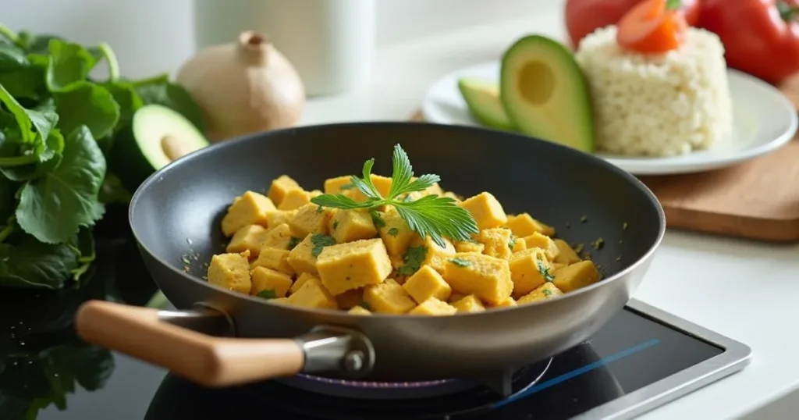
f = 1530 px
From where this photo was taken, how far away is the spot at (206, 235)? 0.871 meters
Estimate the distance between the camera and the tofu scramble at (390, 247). 0.776 meters
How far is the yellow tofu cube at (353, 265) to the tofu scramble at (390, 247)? 0.042 meters
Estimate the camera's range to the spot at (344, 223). 0.781 meters
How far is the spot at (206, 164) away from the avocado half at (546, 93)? 0.313 meters
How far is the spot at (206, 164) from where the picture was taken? 0.879 meters
